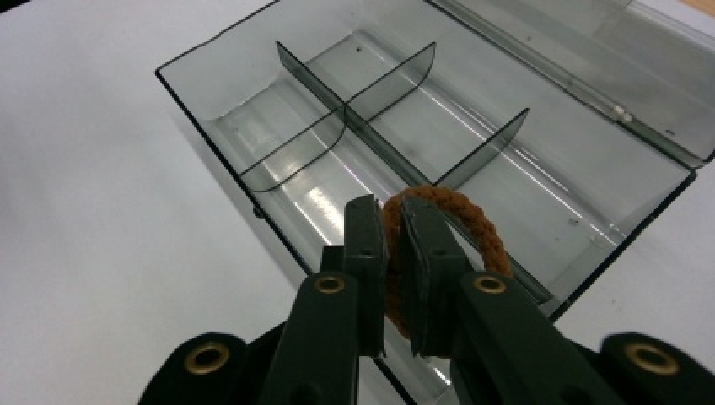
1. Where along the depth axis is pixel [704, 292], counting from the camera?
Close to 14.5 centimetres.
2. Give me the depth of the box at [439, 127].
I'd estimate 18.8 centimetres.
3. Depth check: is pixel [501, 86] in front of pixel [457, 259] from the camera's point of view? Reply YES or NO.
NO
4. Measured from the camera, is pixel [107, 304] farther than pixel [671, 31]? Reply YES or NO.
NO
5. What's the z-distance of pixel [102, 230] from the camera?
It's roughly 18.1 centimetres from the lens.
6. What distance separates pixel [316, 162] from the camera?
Depth: 18.6 centimetres.
7. If you stretched a string from the box at [439, 127] straight to pixel [107, 304], how long would it be?
It's about 17.8 centimetres.
